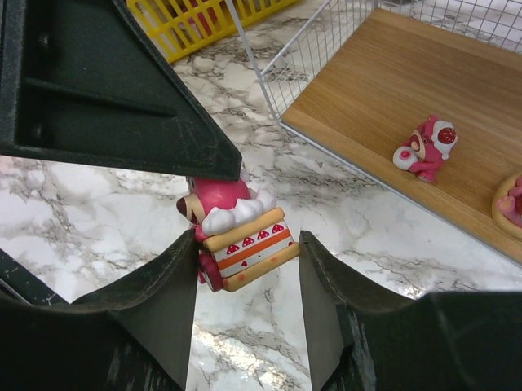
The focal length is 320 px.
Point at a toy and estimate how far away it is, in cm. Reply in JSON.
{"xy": [425, 152], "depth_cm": 27.3}
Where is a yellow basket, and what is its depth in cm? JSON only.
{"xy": [180, 26], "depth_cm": 43.2}
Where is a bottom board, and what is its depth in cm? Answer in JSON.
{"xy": [403, 69], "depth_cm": 35.6}
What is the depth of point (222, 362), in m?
0.313
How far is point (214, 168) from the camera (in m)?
0.134
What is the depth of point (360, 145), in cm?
33.8
